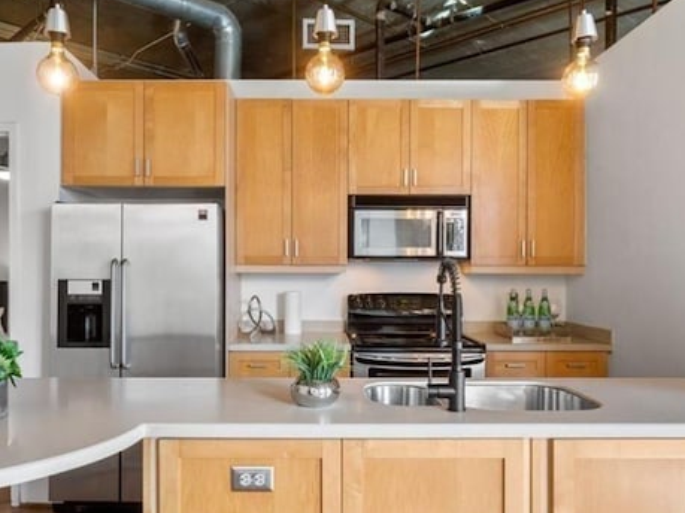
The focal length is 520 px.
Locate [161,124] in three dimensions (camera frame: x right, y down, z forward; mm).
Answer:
(-1096, -799, 3143)

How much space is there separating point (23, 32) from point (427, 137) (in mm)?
3280

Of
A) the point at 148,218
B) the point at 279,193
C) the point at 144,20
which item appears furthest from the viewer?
the point at 144,20

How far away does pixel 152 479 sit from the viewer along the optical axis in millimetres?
1399

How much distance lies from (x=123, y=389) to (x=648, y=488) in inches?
63.3

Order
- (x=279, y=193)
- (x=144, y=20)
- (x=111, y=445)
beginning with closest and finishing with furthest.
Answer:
(x=111, y=445)
(x=279, y=193)
(x=144, y=20)

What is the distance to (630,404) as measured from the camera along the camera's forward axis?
5.26ft

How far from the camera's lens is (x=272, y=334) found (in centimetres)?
348

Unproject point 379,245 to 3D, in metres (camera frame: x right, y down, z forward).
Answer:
(0.24, -0.07, 3.40)

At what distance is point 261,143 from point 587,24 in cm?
206

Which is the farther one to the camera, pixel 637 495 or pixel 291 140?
pixel 291 140

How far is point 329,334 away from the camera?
3.52 m

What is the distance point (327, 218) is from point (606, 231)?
1.69 m

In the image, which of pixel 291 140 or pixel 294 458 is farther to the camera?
pixel 291 140

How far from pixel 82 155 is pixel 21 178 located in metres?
0.36

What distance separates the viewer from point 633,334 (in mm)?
2876

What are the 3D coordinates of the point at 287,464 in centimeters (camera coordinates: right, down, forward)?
(-15, 57, 140)

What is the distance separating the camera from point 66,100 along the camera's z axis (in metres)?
3.10

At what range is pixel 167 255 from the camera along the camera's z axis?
2.89 metres

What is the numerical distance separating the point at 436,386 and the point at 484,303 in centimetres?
235

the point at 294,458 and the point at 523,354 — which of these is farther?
the point at 523,354

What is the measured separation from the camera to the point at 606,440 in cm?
142

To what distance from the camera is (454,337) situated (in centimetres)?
156
